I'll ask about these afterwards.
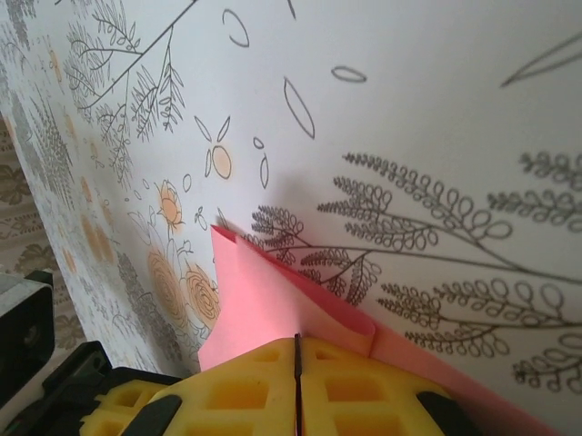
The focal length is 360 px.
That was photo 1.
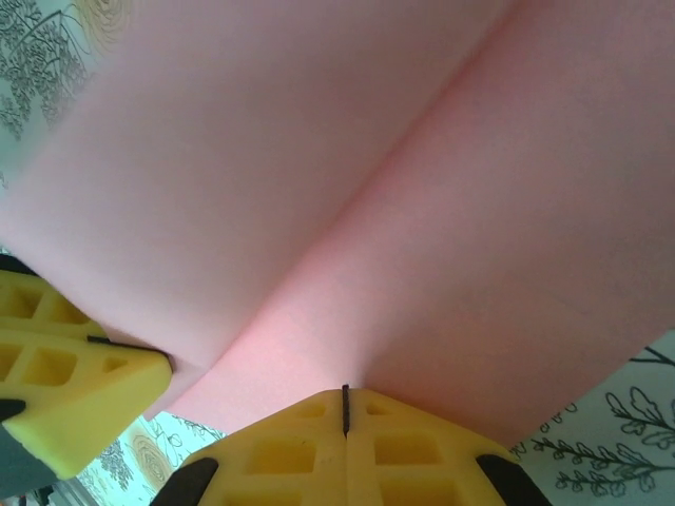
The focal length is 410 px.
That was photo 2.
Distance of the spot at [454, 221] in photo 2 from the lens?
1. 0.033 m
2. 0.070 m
2.
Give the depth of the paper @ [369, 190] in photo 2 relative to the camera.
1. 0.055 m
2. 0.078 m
2.
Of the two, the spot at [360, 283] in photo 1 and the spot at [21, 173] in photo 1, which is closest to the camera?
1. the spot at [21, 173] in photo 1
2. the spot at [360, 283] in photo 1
2.
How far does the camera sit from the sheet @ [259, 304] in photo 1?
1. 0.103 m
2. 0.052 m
1.
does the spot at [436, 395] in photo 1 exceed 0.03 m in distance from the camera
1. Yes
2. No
1.
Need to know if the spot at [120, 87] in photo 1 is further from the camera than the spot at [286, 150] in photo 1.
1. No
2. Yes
2.
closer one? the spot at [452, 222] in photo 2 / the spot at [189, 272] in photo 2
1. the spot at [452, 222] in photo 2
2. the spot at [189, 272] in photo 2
1.
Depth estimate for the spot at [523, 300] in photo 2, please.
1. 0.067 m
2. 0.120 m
1.
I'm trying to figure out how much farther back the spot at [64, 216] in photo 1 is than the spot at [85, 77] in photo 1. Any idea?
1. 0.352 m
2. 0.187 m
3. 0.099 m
2.
